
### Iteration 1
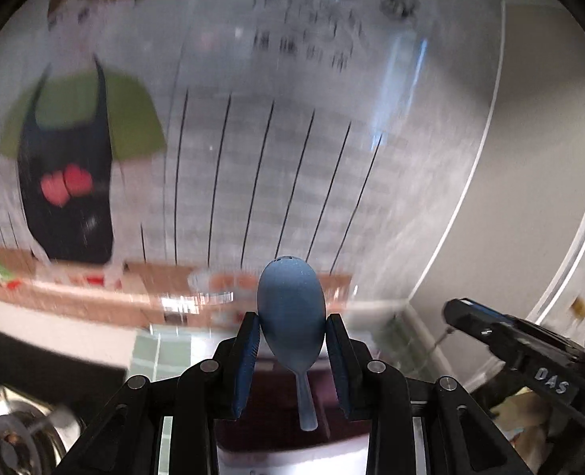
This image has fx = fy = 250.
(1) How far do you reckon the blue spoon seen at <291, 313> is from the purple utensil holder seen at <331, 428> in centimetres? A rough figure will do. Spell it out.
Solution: fourteen centimetres
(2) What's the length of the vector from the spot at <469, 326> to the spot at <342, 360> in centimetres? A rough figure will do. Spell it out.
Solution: eleven centimetres
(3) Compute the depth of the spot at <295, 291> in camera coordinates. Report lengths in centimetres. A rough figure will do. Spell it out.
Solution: ten centimetres
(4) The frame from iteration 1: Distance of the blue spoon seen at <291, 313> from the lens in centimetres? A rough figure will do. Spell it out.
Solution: ten centimetres

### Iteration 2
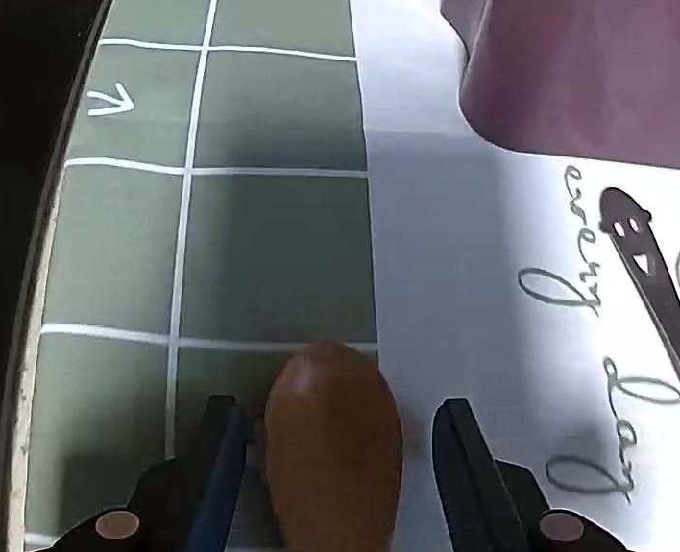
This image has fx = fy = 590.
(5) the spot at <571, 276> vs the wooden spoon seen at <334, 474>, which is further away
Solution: the spot at <571, 276>

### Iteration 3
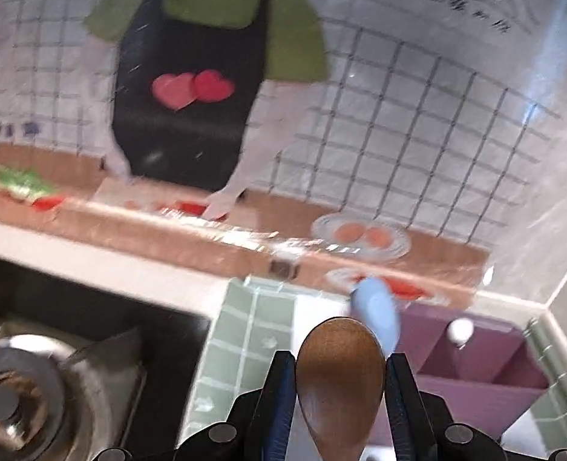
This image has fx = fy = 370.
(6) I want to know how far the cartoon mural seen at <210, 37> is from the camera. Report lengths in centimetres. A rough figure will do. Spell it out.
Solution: thirty-three centimetres
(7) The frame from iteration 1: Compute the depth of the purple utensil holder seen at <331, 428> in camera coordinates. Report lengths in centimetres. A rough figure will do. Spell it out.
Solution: sixteen centimetres
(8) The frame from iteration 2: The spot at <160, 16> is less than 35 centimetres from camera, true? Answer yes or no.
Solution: yes

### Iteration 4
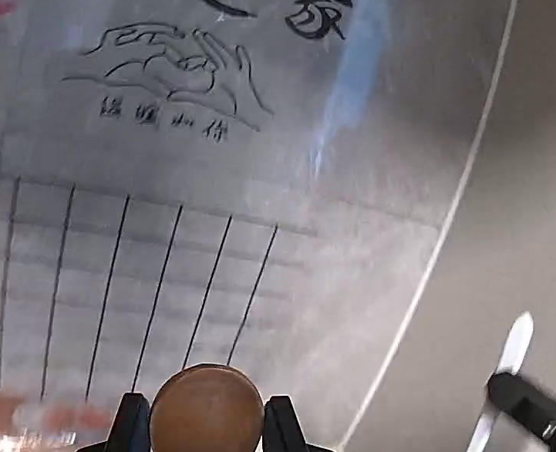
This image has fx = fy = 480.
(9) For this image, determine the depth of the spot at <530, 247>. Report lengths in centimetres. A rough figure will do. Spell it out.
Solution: thirty-seven centimetres
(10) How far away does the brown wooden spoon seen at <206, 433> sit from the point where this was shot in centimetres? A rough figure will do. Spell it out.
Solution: twelve centimetres
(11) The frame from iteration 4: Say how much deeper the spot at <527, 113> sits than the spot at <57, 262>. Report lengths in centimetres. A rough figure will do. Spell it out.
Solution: seven centimetres
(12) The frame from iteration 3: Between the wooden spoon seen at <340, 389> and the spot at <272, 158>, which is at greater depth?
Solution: the spot at <272, 158>

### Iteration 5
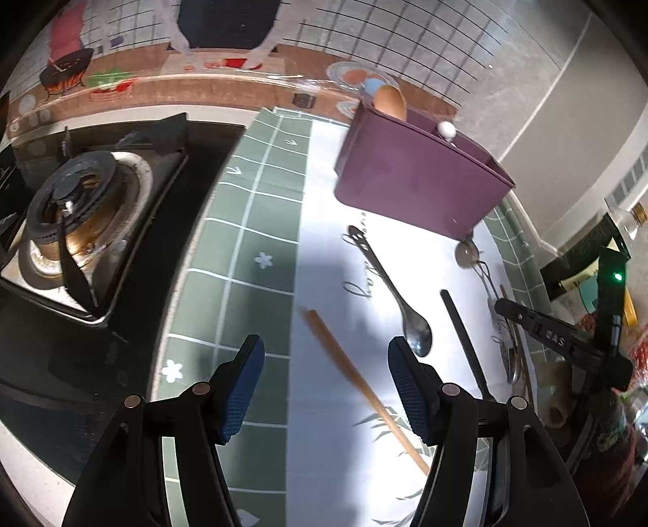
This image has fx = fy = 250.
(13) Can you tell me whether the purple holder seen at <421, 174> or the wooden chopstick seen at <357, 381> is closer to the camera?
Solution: the wooden chopstick
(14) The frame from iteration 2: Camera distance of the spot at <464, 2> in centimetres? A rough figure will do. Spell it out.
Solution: eighteen centimetres
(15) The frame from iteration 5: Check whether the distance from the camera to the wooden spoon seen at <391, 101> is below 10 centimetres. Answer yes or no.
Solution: no

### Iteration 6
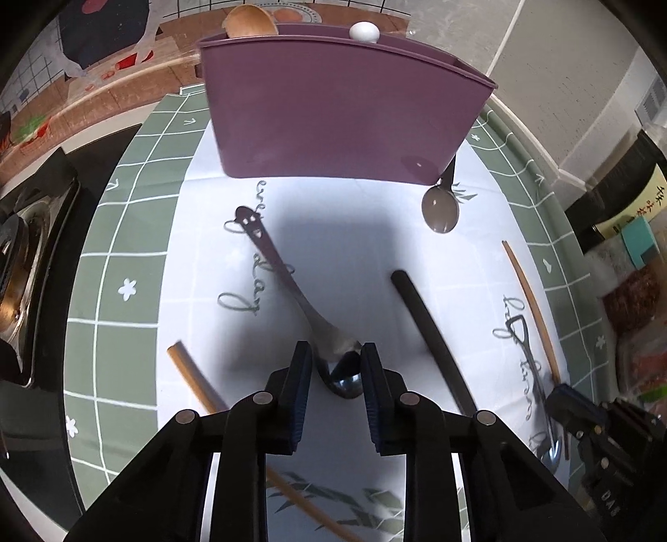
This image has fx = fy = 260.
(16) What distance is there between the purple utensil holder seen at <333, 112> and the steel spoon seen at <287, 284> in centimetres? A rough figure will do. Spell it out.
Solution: eleven centimetres
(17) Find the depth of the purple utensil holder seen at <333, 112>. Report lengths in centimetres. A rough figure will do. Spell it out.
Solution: thirteen centimetres
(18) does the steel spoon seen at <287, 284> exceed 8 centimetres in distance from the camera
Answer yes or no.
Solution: yes
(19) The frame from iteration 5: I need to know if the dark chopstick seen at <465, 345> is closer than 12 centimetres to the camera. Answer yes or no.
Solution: no
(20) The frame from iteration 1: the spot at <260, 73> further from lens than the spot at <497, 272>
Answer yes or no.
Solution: no
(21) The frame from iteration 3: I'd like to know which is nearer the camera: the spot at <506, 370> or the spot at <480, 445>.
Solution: the spot at <480, 445>
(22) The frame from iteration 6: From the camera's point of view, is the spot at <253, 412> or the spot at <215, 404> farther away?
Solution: the spot at <215, 404>
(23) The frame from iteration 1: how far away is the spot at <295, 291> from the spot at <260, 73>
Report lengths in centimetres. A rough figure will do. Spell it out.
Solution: twenty centimetres
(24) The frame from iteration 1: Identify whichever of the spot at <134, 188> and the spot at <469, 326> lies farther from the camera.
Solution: the spot at <134, 188>
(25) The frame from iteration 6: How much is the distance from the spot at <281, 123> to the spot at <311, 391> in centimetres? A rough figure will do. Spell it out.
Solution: fifteen centimetres
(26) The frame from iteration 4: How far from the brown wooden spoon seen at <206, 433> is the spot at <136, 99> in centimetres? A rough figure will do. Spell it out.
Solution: twenty-five centimetres
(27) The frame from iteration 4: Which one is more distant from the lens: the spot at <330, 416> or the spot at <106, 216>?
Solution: the spot at <330, 416>
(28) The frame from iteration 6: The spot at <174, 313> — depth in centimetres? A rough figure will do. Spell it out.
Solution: thirteen centimetres
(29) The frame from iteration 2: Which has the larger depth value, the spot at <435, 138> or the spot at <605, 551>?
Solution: the spot at <435, 138>
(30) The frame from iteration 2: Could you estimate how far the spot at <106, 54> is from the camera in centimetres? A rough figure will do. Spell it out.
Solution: seventeen centimetres
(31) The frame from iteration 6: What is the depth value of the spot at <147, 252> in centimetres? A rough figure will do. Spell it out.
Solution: fourteen centimetres
